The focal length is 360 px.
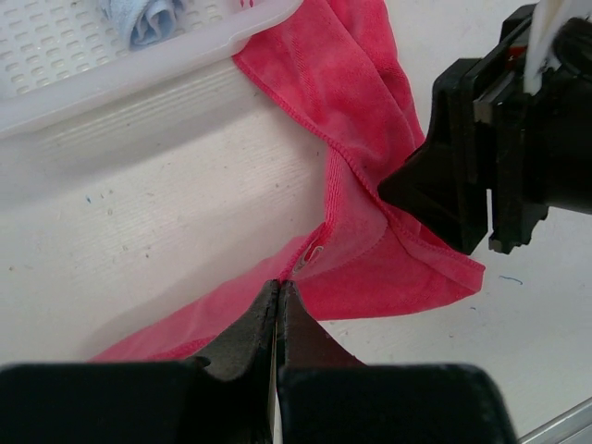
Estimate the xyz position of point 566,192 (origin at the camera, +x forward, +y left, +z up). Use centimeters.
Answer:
(14.5, -10.8, 1.3)

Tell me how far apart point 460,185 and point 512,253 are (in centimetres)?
19.9

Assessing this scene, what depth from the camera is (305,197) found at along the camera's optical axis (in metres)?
0.302

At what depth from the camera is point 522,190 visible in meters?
0.150

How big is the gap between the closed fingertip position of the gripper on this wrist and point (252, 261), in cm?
15.2

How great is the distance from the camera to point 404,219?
0.270 m

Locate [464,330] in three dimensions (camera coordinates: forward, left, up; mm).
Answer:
(319, -145, -94)

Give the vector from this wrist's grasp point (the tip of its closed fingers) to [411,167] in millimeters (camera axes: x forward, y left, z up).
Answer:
(59, -71, 57)

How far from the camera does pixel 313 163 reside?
11.93 inches

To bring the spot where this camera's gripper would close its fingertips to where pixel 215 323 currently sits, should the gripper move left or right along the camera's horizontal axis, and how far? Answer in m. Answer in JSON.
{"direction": "left", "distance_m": 0.056}

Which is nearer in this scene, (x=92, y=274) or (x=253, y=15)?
(x=253, y=15)

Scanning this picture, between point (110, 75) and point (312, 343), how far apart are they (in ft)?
0.595

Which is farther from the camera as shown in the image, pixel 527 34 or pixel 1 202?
pixel 1 202

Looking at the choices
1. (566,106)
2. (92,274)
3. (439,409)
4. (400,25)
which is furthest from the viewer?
(400,25)

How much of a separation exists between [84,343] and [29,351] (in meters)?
0.041

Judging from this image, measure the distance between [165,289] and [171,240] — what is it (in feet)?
0.132

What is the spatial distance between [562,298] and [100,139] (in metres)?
0.426

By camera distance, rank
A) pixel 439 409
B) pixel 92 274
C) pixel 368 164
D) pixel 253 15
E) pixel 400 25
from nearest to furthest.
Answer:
1. pixel 439 409
2. pixel 253 15
3. pixel 368 164
4. pixel 92 274
5. pixel 400 25

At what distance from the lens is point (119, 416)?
3.0 cm

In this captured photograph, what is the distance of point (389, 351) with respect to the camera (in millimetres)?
310

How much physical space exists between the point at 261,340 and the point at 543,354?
348mm

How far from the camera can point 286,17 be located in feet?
0.660

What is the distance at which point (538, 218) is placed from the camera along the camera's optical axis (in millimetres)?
177

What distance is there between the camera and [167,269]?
0.289 metres

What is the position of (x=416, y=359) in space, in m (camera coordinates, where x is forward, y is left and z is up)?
(0.313, -0.100, -0.117)

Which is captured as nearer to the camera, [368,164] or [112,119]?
[368,164]

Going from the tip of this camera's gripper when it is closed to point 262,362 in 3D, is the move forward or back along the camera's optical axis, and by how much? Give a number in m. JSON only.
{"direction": "back", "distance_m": 0.077}
